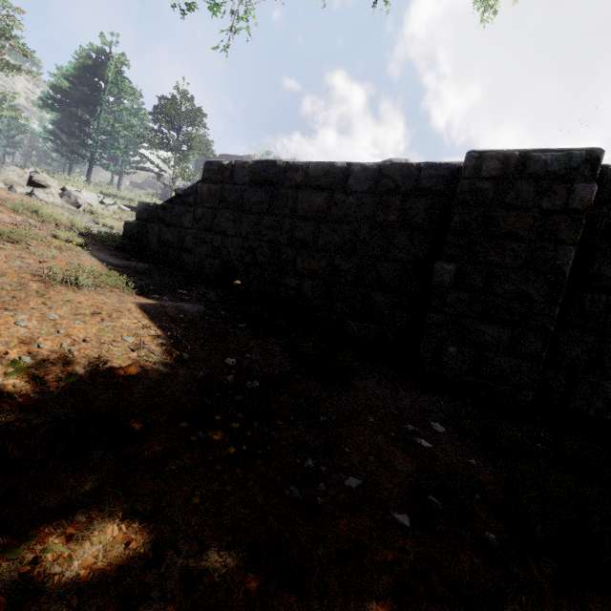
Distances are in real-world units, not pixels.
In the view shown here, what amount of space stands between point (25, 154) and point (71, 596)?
325ft

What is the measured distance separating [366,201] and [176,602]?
15.2 ft

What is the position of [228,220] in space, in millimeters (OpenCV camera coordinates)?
(-1462, -1626, 5812)

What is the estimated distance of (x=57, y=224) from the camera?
649 cm

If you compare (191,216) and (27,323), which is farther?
(191,216)

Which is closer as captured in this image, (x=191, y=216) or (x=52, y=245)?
(x=52, y=245)

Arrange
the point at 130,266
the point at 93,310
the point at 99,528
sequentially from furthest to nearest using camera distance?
1. the point at 130,266
2. the point at 93,310
3. the point at 99,528

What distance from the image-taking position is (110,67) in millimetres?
23156

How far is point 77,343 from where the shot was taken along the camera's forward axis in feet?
8.20

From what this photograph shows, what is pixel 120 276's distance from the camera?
445 centimetres

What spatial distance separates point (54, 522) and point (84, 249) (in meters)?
5.23

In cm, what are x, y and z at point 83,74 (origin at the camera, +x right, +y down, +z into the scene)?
(-1628, -1691, 2241)

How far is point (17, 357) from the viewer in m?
2.06

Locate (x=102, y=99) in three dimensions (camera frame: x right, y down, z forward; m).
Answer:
(-15.46, -15.68, 23.28)

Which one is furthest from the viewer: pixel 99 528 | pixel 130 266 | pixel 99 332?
pixel 130 266

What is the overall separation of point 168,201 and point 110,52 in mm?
26328

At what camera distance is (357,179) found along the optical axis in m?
4.70

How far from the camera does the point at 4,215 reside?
555 cm

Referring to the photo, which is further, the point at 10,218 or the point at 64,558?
the point at 10,218

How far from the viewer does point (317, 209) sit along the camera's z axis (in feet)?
16.4

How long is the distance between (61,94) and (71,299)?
1120 inches

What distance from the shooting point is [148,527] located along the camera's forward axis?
1411mm

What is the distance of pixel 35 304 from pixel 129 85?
97.2ft
